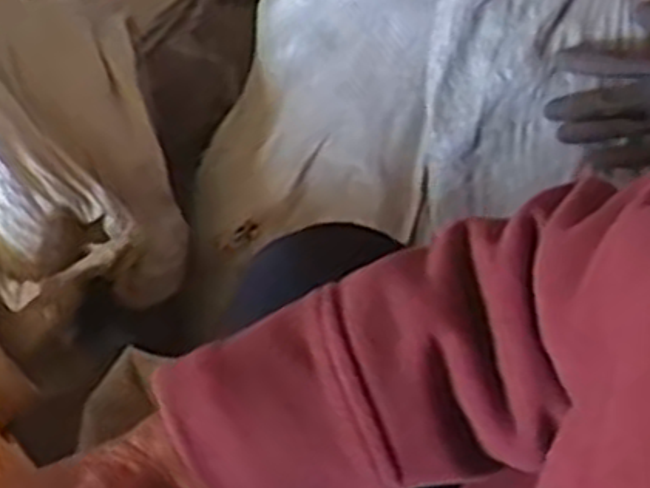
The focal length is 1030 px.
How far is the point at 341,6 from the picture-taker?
907 millimetres

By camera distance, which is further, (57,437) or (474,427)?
(57,437)

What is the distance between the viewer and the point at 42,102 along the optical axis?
94.9cm

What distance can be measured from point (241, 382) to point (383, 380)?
6.3cm

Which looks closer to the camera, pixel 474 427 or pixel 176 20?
pixel 474 427

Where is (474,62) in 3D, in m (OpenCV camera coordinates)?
(0.124, -0.151, 0.850)

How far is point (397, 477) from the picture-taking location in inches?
18.68

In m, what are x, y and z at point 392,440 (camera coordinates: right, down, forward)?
(0.031, 0.088, 0.466)

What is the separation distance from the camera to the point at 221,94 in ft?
3.853

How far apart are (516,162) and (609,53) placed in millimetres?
117

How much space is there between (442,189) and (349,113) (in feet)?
0.336

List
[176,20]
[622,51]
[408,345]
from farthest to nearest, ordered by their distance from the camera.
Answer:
1. [176,20]
2. [622,51]
3. [408,345]

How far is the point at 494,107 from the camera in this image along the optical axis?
0.840 m

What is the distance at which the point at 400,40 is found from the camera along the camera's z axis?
88.0 cm

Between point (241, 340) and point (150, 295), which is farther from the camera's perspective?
point (150, 295)

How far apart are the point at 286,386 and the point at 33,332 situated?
0.436 meters

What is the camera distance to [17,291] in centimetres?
81.6

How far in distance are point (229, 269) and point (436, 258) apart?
494 millimetres

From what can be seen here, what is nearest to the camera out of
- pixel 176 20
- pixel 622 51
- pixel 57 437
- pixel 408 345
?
pixel 408 345

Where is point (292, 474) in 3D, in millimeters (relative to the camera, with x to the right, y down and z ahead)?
(-14, 103, 463)

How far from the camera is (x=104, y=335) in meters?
1.095

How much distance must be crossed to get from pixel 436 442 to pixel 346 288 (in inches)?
3.23

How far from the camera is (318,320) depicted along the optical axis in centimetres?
48.1
